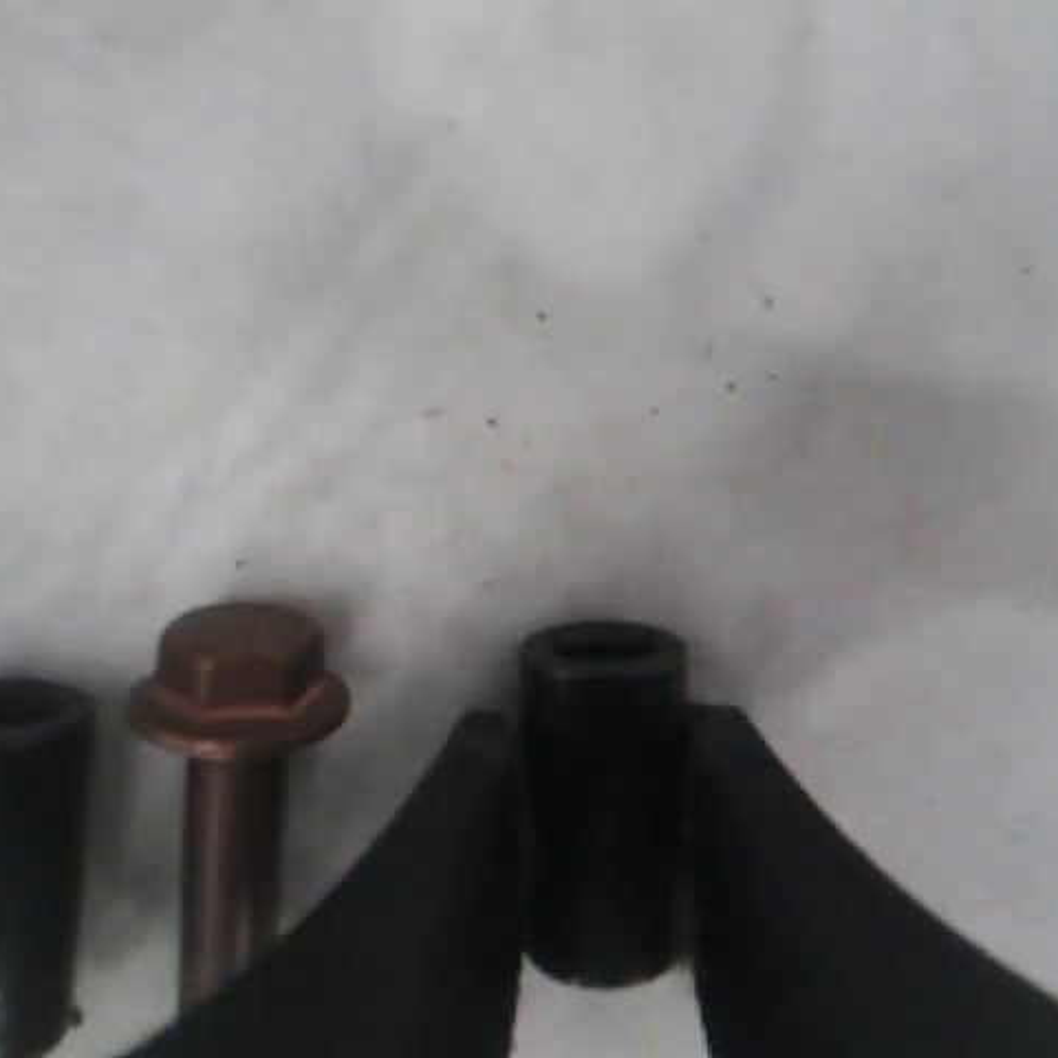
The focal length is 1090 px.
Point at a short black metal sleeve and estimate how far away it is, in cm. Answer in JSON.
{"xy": [600, 860], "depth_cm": 10.9}
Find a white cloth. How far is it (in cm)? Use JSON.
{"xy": [765, 265], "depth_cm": 13.6}
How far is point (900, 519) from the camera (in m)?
0.144
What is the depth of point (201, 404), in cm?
12.1
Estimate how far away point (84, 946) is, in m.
0.126
